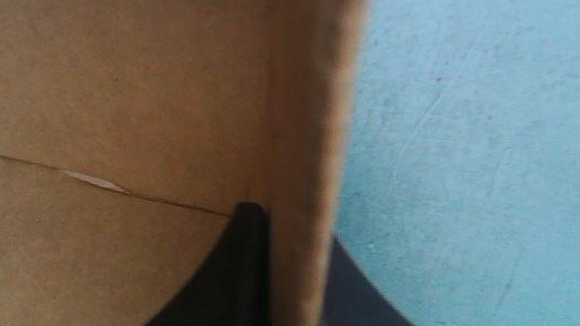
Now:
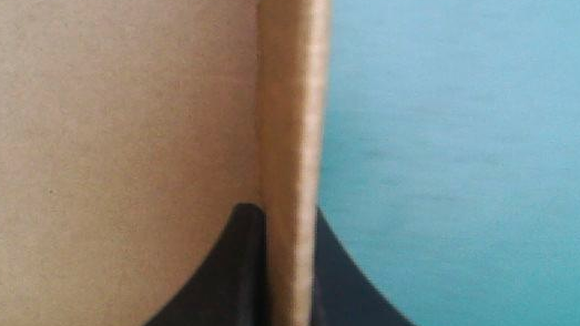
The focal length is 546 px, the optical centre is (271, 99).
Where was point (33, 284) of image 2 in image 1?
[402, 118]
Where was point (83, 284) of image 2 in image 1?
[435, 123]
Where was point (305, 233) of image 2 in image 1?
moved
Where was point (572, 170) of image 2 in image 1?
out of view
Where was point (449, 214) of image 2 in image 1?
out of view
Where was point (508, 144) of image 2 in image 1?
out of view
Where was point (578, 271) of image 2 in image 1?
out of view
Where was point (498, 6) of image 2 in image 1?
out of view
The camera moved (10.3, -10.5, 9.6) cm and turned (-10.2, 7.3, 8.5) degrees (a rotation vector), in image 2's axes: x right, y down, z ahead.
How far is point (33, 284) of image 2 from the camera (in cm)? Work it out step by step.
In image 1: (402, 118)
Lens distortion: small
With the camera's turn undone = (402, 118) rotated by (10.2, -7.3, -8.5) degrees = (326, 7)
Shift in x = 326 − 33 = 293 px
Pixels from centre = 326 − 271 = 55 px
Depth = (focal length × move right − pixels from centre × move ahead) / shift = (546 × 10.3 − 55 × 9.6) / 293 = (5623.8 − 528) / 293 = 5095.8 / 293 = 17.4 cm
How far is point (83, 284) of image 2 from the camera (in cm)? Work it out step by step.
In image 1: (435, 123)
Lens distortion: small
With the camera's turn undone = (435, 123) rotated by (10.2, -7.3, -8.5) degrees = (358, 7)
Shift in y = 7 − 284 = -277 px
Pixels from centre = 7 − 99 = -92 px
Depth = (focal length × move down − pixels from centre × move ahead) / shift = (546 × (-10.5) − (-92) × 9.6) / (-277) = (-5733 − (-883.2)) / (-277) = -4849.8 / (-277) = 17.5 cm
